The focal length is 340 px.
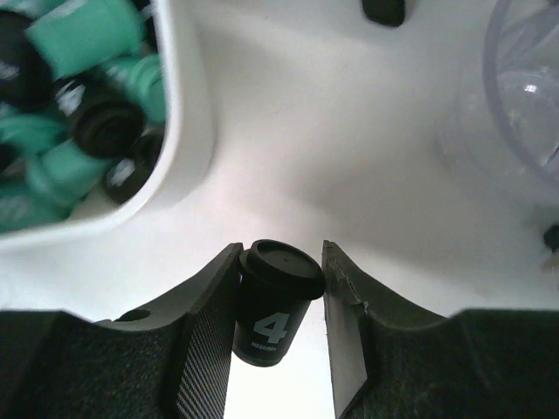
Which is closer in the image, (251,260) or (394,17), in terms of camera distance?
(251,260)

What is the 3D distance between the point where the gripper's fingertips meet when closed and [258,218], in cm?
4.6

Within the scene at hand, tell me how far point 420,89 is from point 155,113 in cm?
13.6

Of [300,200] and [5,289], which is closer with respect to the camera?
[300,200]

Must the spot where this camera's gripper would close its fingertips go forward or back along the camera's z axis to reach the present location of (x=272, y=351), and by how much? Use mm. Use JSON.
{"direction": "back", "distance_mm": 20}

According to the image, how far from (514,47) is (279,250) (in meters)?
0.149

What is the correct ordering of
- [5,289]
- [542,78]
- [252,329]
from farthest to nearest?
[5,289]
[542,78]
[252,329]

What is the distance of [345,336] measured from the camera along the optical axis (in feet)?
0.280

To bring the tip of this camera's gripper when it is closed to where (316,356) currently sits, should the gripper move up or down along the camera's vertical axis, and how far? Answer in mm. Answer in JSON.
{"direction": "down", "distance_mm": 61}

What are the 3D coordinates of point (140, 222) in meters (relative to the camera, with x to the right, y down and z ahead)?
(-0.086, 0.006, 0.207)

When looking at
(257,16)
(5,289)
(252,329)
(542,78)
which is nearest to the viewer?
(252,329)

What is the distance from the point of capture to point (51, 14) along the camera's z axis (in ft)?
0.497

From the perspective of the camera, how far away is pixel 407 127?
0.175 m

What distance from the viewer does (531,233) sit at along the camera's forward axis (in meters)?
0.164

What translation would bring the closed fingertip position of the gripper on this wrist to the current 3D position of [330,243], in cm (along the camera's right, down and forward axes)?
(2.7, -0.4, 0.0)

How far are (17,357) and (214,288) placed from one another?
6.3 cm

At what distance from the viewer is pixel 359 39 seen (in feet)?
0.585

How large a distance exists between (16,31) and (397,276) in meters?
0.220

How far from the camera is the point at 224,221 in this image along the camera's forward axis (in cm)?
19.6

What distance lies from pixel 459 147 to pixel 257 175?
10.5cm

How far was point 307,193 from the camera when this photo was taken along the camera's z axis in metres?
0.186

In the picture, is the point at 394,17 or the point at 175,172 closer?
the point at 175,172

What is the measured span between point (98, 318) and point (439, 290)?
7.98 inches

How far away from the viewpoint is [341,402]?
0.308 ft

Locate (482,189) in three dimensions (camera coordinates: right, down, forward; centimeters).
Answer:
(9.9, -1.1, 16.8)

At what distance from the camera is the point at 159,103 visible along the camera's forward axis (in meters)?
0.175

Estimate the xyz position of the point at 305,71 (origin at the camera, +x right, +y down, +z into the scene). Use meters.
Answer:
(0.012, -0.076, 0.185)
